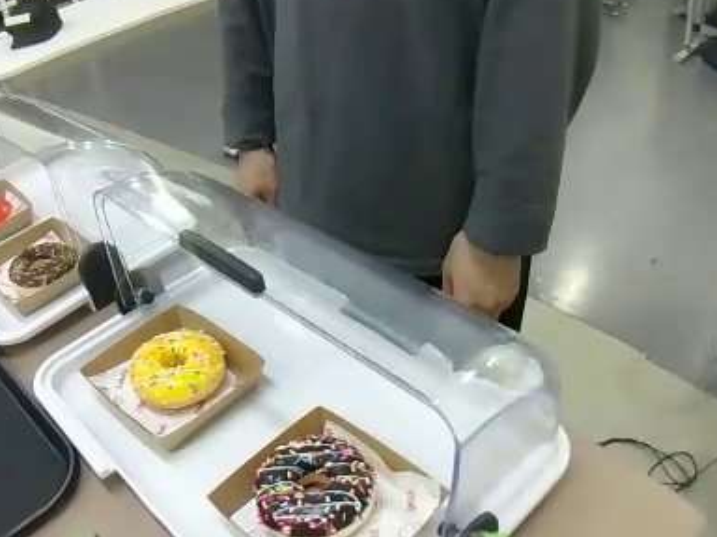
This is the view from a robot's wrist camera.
Prompt: With the gripper opened to 4 centimetres, will the yellow donut fit between the fingers?
A: Yes
B: No
Response: B

Prompt: Tell me the distance from the camera to the yellow donut.
A: 62 centimetres
B: 17 centimetres
C: 33 centimetres
Response: A

